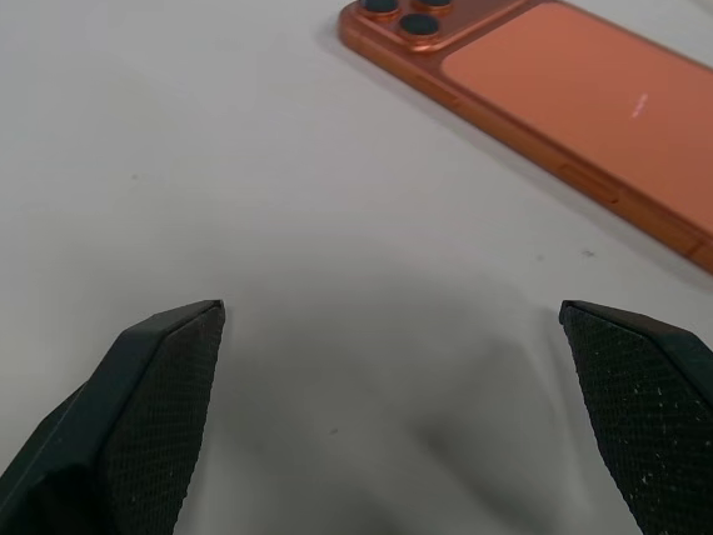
Which has the larger distance to the camera, the spot at pixel (328,445) or the spot at pixel (652,68)?
Answer: spot at pixel (652,68)
What's the distance to the spot at pixel (272,430) from the camera position, in centimeters?
Answer: 9.8
Estimate how far from the lens the spot at pixel (300,395) is. (Unit: centimeters)
Answer: 10.3
